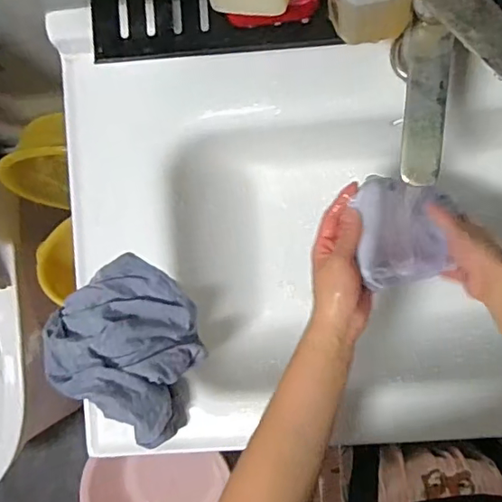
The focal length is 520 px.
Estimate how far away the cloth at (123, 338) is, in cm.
59.1
